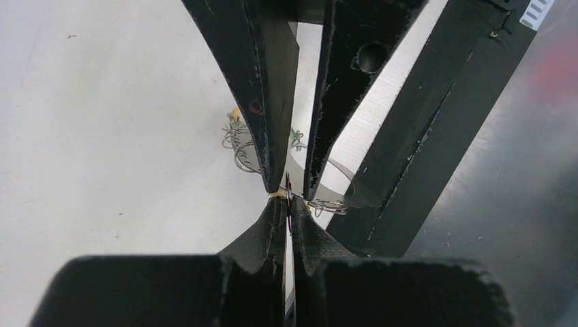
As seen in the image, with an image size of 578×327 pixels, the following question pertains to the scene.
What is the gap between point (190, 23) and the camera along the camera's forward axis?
36.8cm

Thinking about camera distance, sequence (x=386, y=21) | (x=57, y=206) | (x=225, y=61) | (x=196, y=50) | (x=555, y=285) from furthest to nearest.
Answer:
(x=555, y=285), (x=57, y=206), (x=196, y=50), (x=225, y=61), (x=386, y=21)

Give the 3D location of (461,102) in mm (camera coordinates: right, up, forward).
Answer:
(232, 89, 403)

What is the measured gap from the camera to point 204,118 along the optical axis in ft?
1.286

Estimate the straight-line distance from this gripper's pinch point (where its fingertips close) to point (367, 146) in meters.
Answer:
0.284

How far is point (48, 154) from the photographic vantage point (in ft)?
1.288

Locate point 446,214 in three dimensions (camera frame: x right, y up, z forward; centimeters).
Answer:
(22.7, -7.1, 43.6)

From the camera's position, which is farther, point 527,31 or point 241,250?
point 527,31

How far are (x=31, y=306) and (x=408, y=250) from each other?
57.0cm

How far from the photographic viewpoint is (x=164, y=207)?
0.414m

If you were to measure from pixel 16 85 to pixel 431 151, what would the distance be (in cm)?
55.6

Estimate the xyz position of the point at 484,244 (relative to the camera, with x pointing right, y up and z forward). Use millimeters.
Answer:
(294, -119, 448)

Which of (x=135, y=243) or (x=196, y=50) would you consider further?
(x=135, y=243)

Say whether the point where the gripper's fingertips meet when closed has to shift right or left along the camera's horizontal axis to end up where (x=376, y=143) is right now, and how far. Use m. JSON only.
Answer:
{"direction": "right", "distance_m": 0.117}

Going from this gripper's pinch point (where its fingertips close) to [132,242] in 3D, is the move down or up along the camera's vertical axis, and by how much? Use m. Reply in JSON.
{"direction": "down", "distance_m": 0.091}

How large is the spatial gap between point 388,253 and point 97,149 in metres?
0.437

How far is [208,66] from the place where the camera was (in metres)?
0.379

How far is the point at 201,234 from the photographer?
0.424 metres

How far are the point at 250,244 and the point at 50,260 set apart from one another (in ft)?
1.610

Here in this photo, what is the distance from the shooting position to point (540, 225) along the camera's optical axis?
0.446 meters

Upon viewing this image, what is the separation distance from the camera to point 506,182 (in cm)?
43.0

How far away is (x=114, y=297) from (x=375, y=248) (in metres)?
0.446

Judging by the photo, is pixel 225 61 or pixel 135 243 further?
pixel 135 243

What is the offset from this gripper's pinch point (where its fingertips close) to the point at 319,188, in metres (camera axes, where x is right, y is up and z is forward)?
(0.038, -0.012, 0.267)

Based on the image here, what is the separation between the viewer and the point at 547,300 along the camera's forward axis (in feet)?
1.553

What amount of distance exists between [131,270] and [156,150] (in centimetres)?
40.2

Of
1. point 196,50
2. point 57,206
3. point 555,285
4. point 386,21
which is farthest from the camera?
point 555,285
